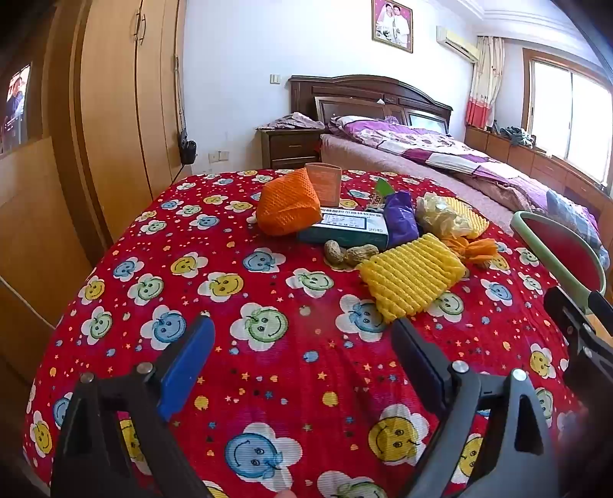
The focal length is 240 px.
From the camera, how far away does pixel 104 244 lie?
0.41 meters

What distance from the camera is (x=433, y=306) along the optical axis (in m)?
0.16

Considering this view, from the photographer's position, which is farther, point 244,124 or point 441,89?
point 441,89

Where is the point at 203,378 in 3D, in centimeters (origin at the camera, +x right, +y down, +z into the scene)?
(-5.9, 7.4, 11.6)

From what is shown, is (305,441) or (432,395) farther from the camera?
(305,441)

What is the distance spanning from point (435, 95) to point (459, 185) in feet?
7.45

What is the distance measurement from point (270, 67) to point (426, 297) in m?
2.12

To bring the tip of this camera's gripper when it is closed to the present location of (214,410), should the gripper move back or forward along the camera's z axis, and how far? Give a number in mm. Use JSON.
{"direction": "back", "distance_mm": 30}

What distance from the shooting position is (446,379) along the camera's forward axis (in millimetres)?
61

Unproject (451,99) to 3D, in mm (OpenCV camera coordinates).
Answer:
(1944, -2020, 2143)

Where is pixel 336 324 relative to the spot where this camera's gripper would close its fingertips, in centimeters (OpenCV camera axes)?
(2.2, 1.3, 2.2)

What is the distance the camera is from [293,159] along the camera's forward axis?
1.72 meters

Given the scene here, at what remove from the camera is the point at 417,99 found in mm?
2013

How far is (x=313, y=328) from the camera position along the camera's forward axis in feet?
0.49

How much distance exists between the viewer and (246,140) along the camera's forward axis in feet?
5.96

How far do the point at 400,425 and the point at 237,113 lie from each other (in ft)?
6.86

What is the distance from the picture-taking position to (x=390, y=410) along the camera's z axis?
0.10m

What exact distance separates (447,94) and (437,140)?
4.148ft

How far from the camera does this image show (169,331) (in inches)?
5.57

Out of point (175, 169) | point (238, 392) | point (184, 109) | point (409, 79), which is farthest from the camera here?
point (409, 79)

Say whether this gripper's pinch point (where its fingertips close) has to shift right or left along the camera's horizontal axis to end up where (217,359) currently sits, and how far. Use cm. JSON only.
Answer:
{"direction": "left", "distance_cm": 5.3}

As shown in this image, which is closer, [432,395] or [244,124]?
[432,395]

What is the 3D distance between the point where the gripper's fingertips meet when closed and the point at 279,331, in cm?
2.8

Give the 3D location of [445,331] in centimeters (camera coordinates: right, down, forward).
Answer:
(10.3, 5.7, 14.2)

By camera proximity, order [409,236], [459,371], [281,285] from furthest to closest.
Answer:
[409,236], [281,285], [459,371]

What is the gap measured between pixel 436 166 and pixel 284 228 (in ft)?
3.64

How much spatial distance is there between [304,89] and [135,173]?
1682 millimetres
